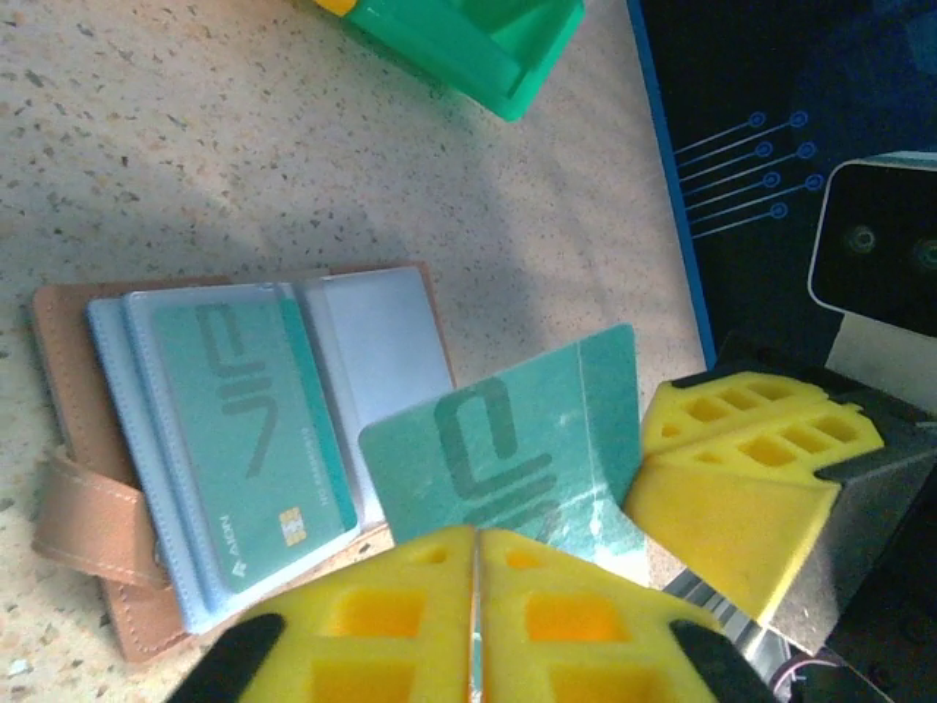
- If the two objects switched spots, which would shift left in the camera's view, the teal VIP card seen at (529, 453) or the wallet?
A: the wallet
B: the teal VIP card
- B: the teal VIP card
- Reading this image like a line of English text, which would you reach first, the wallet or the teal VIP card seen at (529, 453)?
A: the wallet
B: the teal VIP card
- A: the wallet
